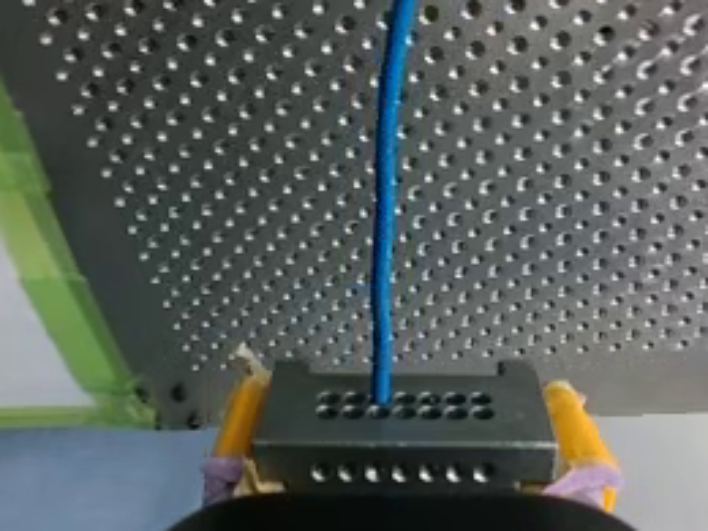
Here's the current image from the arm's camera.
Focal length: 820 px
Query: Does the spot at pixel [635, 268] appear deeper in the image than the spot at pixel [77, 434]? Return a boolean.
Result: false
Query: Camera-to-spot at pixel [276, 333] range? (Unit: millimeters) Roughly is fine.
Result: ~518 mm
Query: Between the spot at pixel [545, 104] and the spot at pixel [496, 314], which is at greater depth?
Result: the spot at pixel [496, 314]
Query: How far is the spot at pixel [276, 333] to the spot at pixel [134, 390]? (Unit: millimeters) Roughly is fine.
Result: ~126 mm
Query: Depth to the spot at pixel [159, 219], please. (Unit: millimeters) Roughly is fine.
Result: ~473 mm
